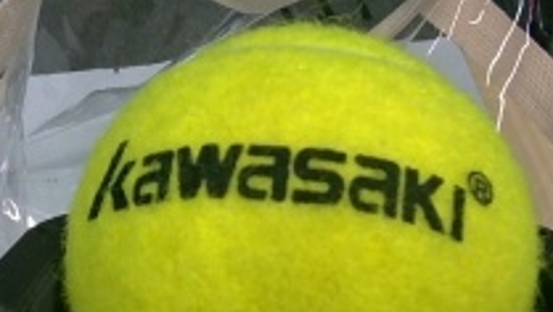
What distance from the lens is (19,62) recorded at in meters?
0.201

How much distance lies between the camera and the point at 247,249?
0.060 metres

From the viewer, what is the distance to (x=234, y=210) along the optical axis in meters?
0.061

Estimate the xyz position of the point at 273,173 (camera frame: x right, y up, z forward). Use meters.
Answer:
(0.000, -0.002, 0.062)

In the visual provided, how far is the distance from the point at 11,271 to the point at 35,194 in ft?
0.838

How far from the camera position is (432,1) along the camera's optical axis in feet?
0.946

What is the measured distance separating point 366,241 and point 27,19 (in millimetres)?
157

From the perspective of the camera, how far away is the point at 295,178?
6.2 cm

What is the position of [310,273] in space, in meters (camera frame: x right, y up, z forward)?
(0.004, -0.012, 0.060)

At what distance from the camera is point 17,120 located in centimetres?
25.5

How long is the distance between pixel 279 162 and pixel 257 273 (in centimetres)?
1.2

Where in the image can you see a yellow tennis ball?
[300, 257]

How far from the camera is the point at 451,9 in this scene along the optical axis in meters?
0.284

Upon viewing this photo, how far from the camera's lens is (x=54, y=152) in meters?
0.316

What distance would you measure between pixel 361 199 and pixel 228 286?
0.66 inches
